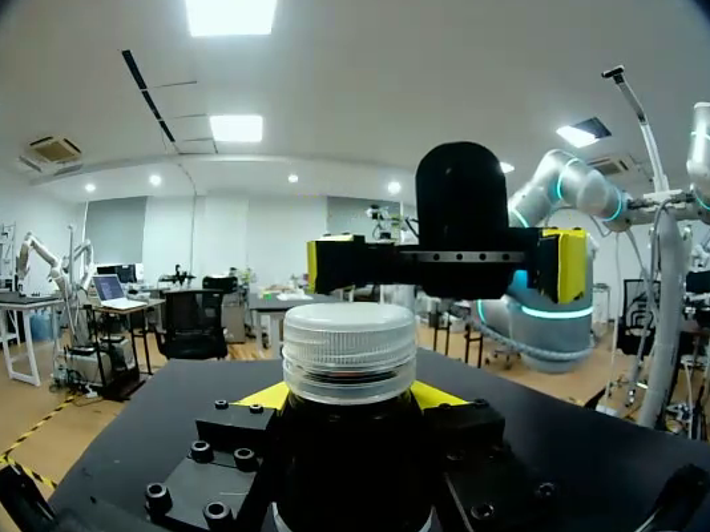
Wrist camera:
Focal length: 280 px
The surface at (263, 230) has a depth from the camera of 3.48m.
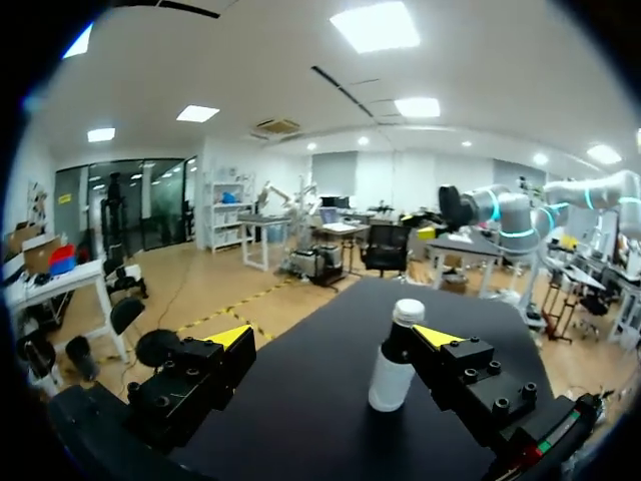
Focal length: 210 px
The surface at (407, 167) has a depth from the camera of 3.37m.
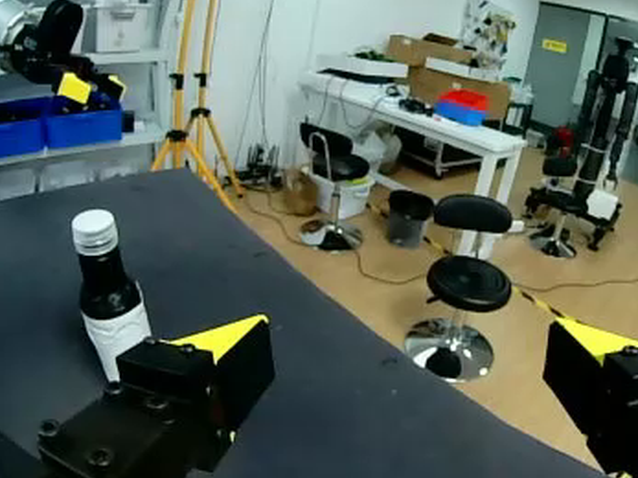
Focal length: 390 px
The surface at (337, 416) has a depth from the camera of 0.37m.
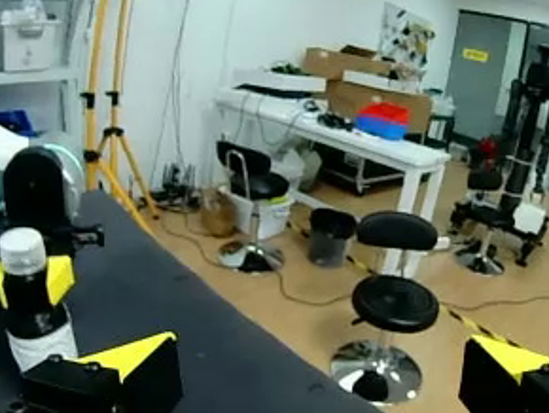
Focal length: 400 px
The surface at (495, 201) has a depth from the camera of 2.64m.
